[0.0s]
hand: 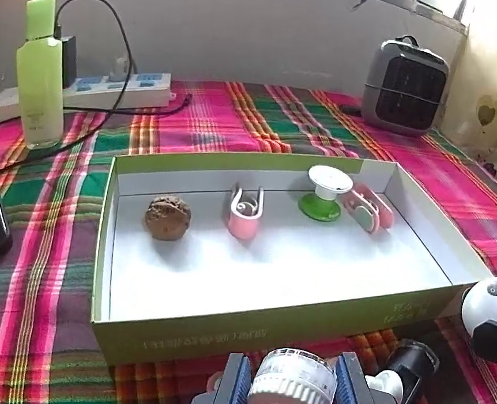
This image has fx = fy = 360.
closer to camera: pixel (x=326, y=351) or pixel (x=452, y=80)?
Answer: pixel (x=326, y=351)
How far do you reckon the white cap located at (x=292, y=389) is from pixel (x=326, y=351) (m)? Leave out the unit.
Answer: 0.091
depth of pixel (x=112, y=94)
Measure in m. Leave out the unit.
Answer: 0.404
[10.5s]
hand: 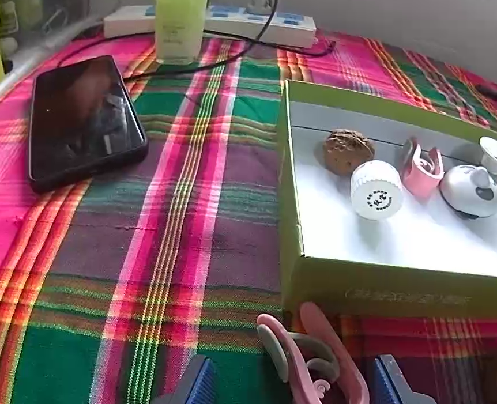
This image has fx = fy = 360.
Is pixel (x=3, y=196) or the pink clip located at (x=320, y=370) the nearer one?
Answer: pink clip located at (x=320, y=370)
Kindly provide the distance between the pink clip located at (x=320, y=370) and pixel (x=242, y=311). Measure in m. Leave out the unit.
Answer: 0.040
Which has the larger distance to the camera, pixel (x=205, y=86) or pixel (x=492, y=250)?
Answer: pixel (x=205, y=86)
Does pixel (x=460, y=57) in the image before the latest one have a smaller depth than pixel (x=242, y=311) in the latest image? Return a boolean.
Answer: false
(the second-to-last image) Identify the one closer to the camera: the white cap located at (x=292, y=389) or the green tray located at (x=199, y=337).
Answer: white cap
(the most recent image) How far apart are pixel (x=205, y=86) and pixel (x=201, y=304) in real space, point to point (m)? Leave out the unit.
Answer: 0.202
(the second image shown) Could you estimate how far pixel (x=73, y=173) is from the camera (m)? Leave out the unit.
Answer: 0.185
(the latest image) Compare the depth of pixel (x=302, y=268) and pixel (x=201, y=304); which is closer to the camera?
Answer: pixel (x=302, y=268)
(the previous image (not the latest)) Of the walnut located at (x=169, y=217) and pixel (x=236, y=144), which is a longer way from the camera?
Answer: pixel (x=236, y=144)
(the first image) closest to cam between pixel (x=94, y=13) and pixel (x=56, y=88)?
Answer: pixel (x=56, y=88)
